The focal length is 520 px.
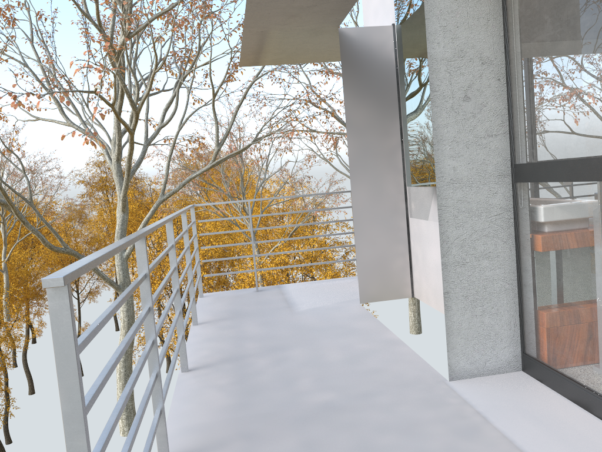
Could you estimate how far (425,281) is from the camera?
4248mm

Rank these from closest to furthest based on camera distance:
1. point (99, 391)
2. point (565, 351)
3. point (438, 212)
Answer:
1. point (99, 391)
2. point (565, 351)
3. point (438, 212)

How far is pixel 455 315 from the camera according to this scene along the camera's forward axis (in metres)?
2.67

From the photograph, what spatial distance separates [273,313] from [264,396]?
1.69 metres

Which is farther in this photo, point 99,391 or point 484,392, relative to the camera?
point 484,392

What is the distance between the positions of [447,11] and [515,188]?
94 centimetres

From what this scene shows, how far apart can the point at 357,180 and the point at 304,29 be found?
1310 millimetres

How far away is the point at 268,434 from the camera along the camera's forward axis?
2.28m

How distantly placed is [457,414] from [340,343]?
121 cm

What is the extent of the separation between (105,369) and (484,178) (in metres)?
2.02

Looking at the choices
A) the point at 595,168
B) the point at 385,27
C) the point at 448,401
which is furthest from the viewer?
the point at 385,27

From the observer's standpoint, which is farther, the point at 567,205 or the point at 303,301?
the point at 303,301

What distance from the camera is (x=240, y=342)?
3655 millimetres

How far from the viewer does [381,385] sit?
2.71 meters

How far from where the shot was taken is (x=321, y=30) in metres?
4.32

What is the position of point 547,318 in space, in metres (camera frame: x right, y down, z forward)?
(1.02, 0.40, 2.17)

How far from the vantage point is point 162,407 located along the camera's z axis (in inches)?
82.7

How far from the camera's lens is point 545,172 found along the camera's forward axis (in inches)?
93.9

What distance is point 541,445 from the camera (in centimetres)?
201

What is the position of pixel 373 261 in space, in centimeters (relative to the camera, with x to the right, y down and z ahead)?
(62, 34, 446)

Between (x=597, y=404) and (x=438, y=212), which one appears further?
(x=438, y=212)

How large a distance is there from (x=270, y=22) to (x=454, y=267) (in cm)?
242

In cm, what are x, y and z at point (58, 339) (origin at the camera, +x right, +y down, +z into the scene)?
(-49, 24, 105)
